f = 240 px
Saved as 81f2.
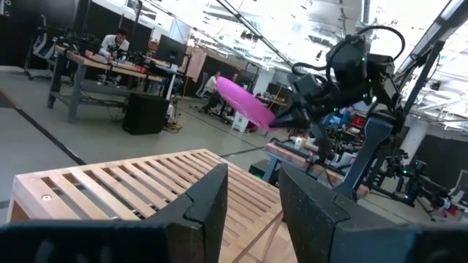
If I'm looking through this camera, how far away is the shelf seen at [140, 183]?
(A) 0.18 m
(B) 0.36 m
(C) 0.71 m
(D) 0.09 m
B
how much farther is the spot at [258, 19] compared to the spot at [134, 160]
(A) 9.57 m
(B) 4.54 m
B
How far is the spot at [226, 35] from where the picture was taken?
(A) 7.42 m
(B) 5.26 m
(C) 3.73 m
B
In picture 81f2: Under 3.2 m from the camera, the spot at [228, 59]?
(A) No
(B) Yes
A
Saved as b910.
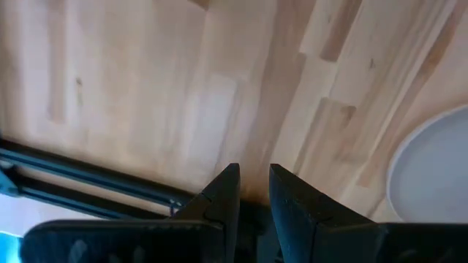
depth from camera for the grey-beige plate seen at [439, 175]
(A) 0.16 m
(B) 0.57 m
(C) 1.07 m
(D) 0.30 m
D
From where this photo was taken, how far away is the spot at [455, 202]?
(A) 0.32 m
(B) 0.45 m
A
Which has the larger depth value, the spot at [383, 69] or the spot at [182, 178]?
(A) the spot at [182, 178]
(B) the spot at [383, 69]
A
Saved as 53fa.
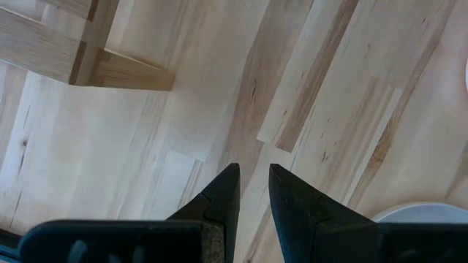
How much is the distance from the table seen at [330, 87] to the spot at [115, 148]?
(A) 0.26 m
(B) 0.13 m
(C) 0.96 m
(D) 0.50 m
A
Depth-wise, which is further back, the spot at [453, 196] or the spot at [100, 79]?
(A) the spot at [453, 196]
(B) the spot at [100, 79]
A
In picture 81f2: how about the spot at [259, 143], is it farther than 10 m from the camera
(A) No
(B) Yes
A
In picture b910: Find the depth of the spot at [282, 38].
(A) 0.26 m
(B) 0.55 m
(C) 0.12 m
A
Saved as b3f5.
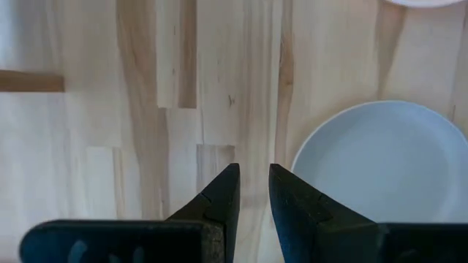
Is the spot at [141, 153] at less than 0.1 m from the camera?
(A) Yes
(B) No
B
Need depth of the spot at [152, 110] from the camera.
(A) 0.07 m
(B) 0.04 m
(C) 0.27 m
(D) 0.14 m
C
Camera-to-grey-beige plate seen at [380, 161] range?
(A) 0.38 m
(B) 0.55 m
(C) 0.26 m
C
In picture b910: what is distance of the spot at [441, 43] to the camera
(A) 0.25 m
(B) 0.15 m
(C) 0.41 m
A
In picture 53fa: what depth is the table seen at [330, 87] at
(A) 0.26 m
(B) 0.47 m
A
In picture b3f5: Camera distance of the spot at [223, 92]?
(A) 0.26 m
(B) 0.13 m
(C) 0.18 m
A
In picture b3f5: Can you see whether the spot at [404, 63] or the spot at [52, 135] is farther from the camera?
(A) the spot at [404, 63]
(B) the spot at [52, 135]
B
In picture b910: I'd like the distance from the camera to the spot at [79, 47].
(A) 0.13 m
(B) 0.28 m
B
